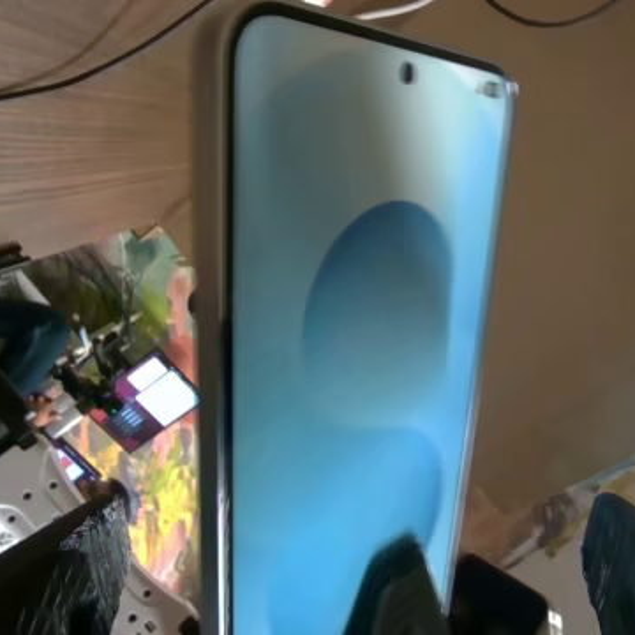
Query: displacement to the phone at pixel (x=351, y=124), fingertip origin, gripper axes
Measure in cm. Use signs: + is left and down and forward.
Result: 0.1, -6.1, 2.0
